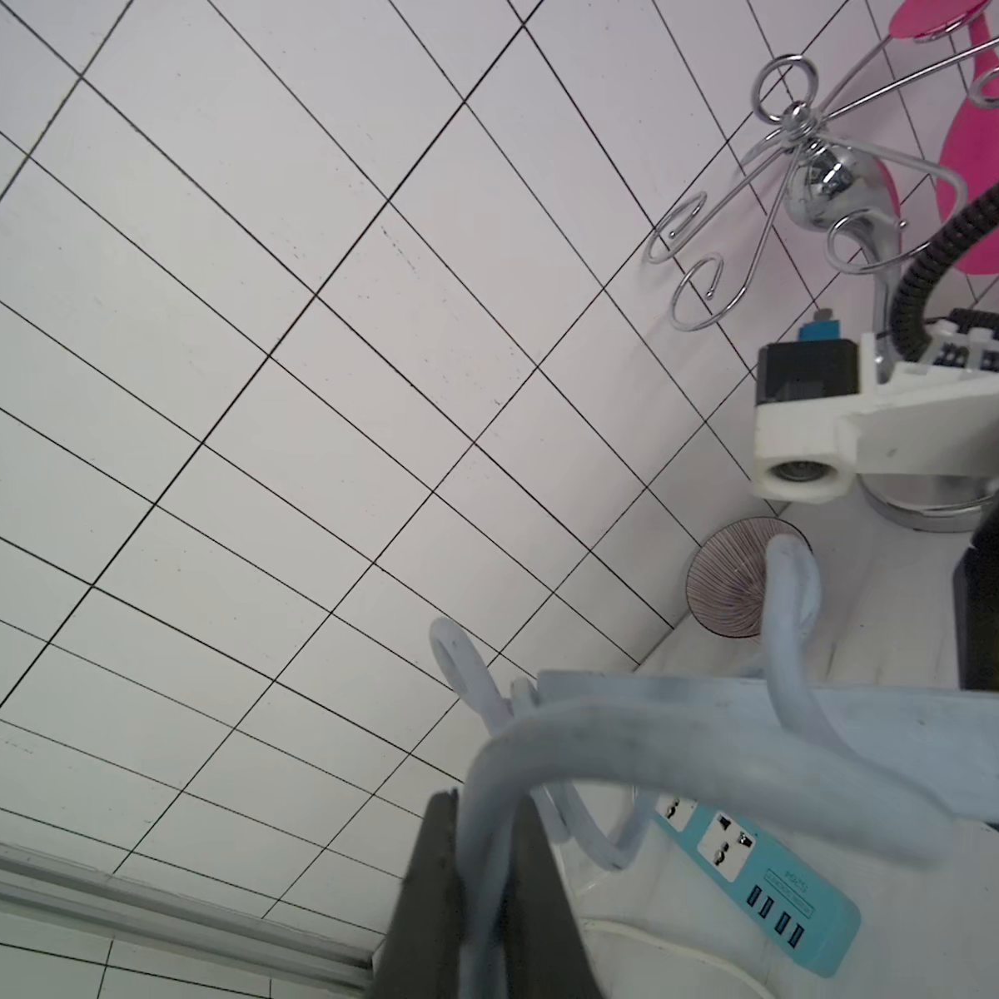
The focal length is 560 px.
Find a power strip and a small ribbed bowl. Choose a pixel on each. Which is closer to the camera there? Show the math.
Power strip: pixel (777, 889), depth ≈ 36.7 cm
Small ribbed bowl: pixel (727, 574), depth ≈ 52.6 cm
Compare the depths: 36.7 < 52.6
Answer: power strip
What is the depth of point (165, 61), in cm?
31.6
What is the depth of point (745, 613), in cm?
50.1
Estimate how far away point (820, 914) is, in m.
0.346
